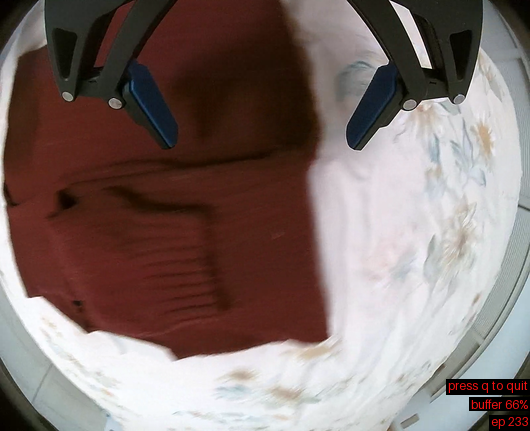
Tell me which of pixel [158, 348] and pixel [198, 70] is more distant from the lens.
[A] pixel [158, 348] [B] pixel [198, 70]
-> A
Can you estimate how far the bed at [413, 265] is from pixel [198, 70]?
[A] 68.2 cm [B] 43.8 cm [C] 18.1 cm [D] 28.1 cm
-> D
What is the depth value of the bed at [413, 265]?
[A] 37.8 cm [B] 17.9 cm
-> B
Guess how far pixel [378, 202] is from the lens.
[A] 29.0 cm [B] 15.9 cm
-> B
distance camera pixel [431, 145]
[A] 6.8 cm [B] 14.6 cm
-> B
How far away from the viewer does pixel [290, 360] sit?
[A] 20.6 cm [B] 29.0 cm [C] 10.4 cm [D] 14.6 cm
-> A
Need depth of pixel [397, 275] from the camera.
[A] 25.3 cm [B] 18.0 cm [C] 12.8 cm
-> B
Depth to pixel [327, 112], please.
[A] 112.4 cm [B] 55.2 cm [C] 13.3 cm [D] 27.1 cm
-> C
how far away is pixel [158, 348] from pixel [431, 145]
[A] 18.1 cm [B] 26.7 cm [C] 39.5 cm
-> C
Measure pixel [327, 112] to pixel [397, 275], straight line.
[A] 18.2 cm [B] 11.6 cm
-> A
